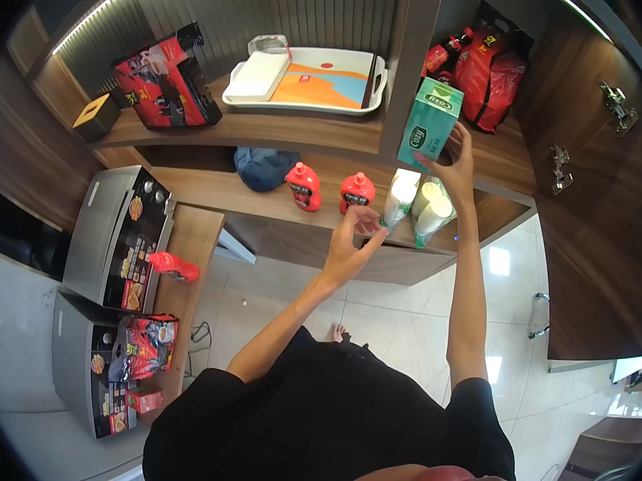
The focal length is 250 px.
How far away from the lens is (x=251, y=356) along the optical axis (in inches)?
14.16

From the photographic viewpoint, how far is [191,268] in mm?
745

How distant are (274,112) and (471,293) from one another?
20.61 inches

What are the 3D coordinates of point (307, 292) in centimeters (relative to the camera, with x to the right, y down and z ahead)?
(-2.3, 8.6, 39.6)

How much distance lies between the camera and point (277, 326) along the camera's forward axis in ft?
1.271

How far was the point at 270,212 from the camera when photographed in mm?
896

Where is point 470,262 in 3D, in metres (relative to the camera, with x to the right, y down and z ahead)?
(0.247, 0.036, 0.354)

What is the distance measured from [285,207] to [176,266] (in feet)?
1.467

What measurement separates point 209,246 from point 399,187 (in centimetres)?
68.9

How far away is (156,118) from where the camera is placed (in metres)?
0.462

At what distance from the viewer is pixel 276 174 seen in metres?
0.855

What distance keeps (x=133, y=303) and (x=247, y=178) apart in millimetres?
605

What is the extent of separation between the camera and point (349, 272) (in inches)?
15.10

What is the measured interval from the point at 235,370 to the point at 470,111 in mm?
696

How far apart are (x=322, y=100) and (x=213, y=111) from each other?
245 mm

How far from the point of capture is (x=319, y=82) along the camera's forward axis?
0.505m

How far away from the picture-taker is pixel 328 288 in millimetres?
387

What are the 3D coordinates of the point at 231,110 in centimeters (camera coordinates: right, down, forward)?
(-20.4, -29.5, 47.8)
